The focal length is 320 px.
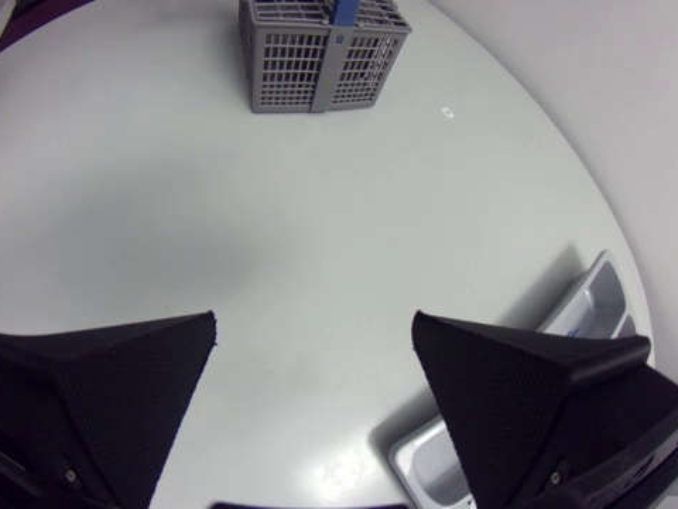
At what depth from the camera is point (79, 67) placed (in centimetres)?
28.2

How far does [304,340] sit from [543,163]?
43.0 cm

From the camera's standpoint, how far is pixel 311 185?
0.975 feet

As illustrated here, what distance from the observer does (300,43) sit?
23.5 centimetres

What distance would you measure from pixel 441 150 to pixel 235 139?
23.4 cm

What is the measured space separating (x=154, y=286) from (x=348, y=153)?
0.226 meters

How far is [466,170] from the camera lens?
35.5 centimetres

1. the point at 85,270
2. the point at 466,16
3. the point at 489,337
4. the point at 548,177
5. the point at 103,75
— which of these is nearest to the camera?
the point at 489,337

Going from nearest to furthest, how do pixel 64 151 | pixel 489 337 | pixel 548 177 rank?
pixel 489 337
pixel 64 151
pixel 548 177

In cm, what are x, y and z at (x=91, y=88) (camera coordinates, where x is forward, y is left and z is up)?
(27.6, 31.2, 20.9)

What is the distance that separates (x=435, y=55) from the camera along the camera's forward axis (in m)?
0.437

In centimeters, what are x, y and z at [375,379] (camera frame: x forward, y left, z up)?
(25.2, -3.1, -10.4)

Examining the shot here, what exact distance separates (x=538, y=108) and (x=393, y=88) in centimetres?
32.4

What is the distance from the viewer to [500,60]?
0.503 meters

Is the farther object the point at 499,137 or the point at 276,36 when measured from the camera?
the point at 499,137

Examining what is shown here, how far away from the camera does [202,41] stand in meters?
0.338

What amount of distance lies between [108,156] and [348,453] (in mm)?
360

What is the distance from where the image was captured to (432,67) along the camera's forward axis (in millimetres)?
420

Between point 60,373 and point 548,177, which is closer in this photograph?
point 60,373

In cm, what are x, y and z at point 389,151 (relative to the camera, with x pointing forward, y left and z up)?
(33.4, -5.5, 11.0)

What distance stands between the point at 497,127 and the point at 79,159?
21.27 inches

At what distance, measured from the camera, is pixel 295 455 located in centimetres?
21.7

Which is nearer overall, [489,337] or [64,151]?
[489,337]
